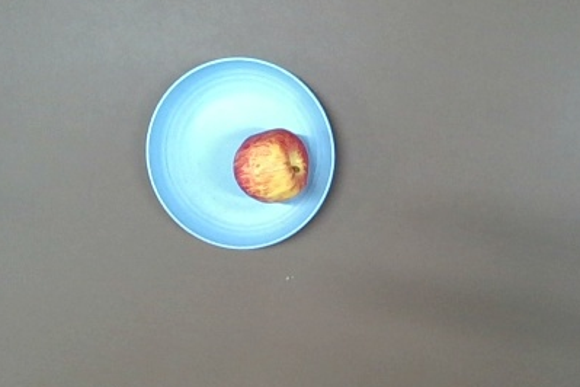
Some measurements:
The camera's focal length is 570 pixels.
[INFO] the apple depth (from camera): 0.540 m
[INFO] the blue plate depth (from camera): 0.607 m
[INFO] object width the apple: 0.074 m
